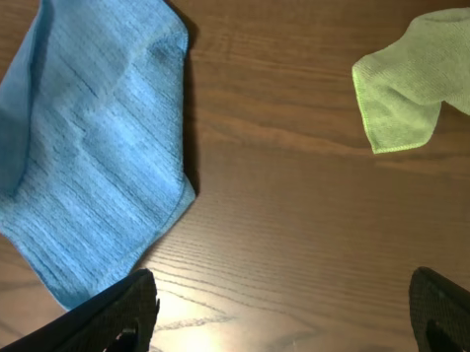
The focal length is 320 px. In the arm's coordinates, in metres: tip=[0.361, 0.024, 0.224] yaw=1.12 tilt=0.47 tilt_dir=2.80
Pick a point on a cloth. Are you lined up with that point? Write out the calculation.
Cloth: at (87, 193)
Where the gripper would land: (293, 219)
Gap right in the picture ≈ -0.220 m
Gap up in the picture ≈ 0.026 m
Picture right, in the arm's axes = (cos(yaw), sin(yaw)) = (cos(1.12), sin(1.12)) = (0.436, 0.900)
Picture up, in the arm's axes = (-sin(yaw), cos(yaw)) = (-0.900, 0.436)
Move = gap right · picture right + gap up · picture up = -0.220 · (0.436, 0.900) + 0.026 · (-0.900, 0.436) = (-0.119, -0.187) m
New position = tip + move = (0.361, 0.024) + (-0.119, -0.187) = (0.242, -0.163) m
Length of the move = √((-0.119)² + (-0.187)²) = 0.222 m
Lined up (within 0.02 m)? 0.222 ≥ 0.02, so no
